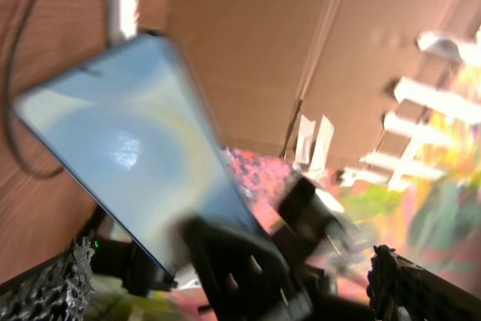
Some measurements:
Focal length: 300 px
| depth at the phone | 15cm |
| the phone breadth | 8cm |
